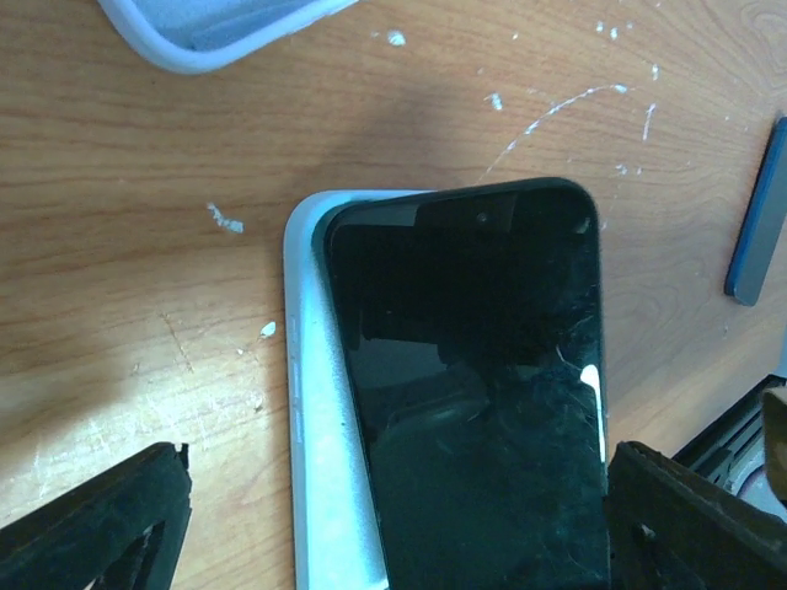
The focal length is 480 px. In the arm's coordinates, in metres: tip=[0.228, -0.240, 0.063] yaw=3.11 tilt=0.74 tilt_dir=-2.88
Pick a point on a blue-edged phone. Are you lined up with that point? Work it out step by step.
Blue-edged phone: at (764, 220)
Spot straight below the gripper: (269, 387)
Error right in the picture ≈ 0.423 m
Error up in the picture ≈ 0.024 m
Picture right, in the arm's axes = (cos(yaw), sin(yaw)) = (cos(3.11), sin(3.11)) = (-1.000, 0.032)
Picture up, in the arm's axes = (-sin(yaw), cos(yaw)) = (-0.032, -1.000)
Move = error right · picture right + error up · picture up = 0.423 · (-1.000, 0.032) + 0.024 · (-0.032, -1.000) = (-0.424, -0.010) m
Target = tip + move = (0.228, -0.240) + (-0.424, -0.010) = (-0.196, -0.250) m
Distance to move = √((-0.424)² + (-0.010)²) = 0.424 m
Lined up (within 0.02 m)? 0.424 ≥ 0.02, so no
